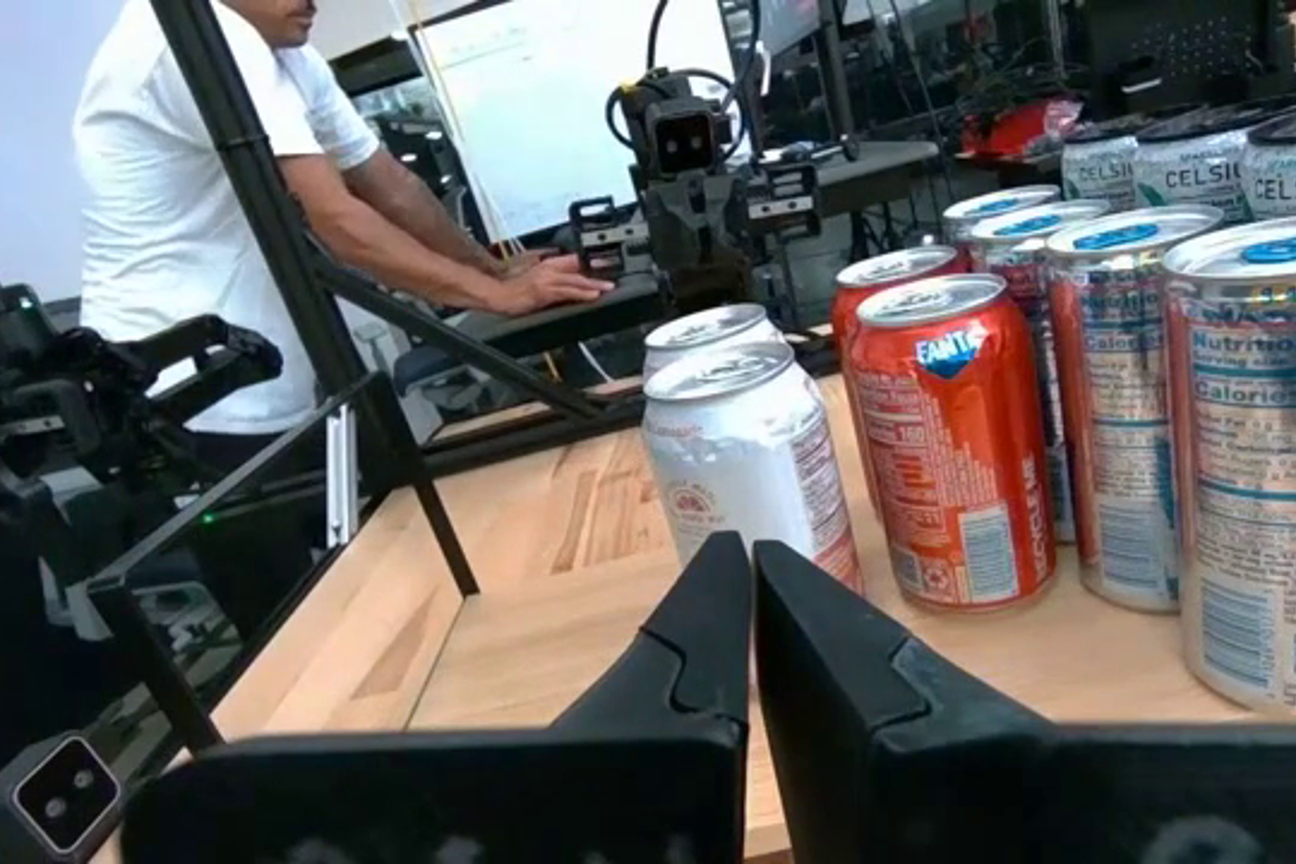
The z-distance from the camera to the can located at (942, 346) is 10 inches.
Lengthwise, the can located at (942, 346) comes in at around 5 inches.
